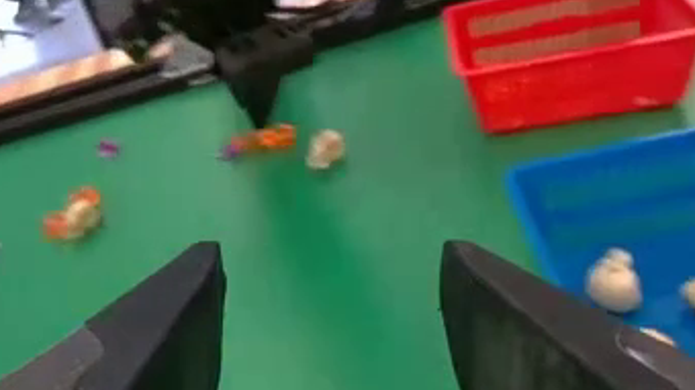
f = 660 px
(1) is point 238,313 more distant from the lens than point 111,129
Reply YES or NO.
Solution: NO.
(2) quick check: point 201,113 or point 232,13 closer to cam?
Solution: point 232,13
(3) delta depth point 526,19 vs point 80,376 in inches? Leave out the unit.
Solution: 17.7
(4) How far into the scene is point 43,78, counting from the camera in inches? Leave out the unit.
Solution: 29.0
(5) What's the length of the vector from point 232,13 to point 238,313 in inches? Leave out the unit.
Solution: 7.1
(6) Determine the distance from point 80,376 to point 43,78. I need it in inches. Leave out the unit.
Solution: 30.2
